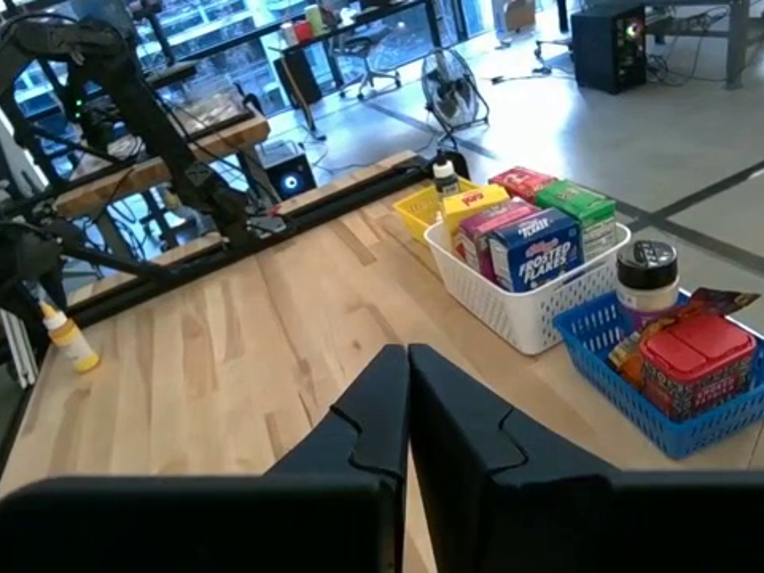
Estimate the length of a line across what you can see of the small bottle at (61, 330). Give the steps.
True size ≈ 11.6 cm
Edge pixels: (40, 303), (92, 368)
Size in the image = √((92 − 40)² + (368 − 303)²) = 83 px
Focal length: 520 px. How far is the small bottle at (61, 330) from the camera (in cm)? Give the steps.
Depth = focal length × true size ÷ size in the image = 520 × 11.6 ÷ 83 = 72.7 cm
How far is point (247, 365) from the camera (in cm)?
65.0
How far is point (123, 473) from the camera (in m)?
0.55
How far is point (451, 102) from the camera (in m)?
3.48
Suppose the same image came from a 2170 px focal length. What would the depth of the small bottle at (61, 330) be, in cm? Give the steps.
Depth = focal length × true size ÷ size in the image = 2170 × 11.6 ÷ 83 = 303.3 cm
